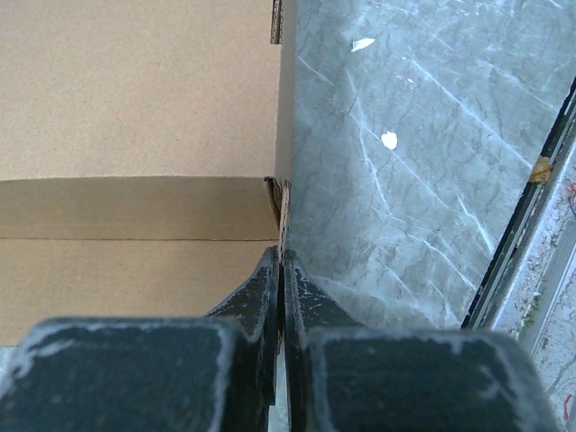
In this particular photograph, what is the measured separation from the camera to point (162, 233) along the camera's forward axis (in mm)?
167

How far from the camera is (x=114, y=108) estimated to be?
0.134 metres

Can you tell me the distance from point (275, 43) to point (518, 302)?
157 millimetres

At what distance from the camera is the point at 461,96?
0.663 feet

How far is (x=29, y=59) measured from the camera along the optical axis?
0.501ft

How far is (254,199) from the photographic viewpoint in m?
0.138

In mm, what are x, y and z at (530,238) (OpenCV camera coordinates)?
(119, 11, 172)

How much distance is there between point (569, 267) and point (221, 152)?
16.8 cm

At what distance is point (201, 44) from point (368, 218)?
111 millimetres

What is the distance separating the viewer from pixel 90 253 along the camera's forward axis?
17.4 centimetres

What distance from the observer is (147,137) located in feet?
0.424

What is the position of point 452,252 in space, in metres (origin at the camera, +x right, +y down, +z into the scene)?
(0.080, 0.018, 0.172)

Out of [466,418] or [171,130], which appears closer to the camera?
[466,418]

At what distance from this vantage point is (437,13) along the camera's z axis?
226 millimetres

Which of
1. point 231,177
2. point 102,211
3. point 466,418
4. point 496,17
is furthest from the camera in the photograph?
point 496,17

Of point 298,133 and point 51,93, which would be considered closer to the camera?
point 51,93

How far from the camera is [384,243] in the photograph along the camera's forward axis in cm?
17.6

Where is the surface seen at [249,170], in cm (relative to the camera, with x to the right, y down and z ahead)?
(-1.3, -1.6, 12.2)

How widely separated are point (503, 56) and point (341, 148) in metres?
0.116

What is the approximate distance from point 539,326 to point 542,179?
0.076m

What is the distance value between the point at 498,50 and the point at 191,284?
0.731 ft

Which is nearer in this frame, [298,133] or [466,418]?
[466,418]

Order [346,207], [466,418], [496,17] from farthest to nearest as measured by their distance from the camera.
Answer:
[496,17], [346,207], [466,418]
